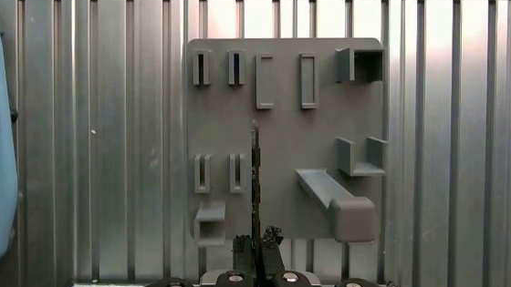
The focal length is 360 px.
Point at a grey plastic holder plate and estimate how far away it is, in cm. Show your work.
Position in the image: (312, 96)
Edge pixels: (284, 39), (288, 237)
Span in pixels = sqrt((288 - 284)^2 + (237 - 39)^2) = 198 px
Actual span ≈ 21.4 cm
Distance = focal length * actual span / span in pixels = 360 * 21.4 / 198 = 38.9 cm
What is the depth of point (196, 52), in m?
0.363
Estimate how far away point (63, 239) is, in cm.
39.7
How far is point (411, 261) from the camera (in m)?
0.397
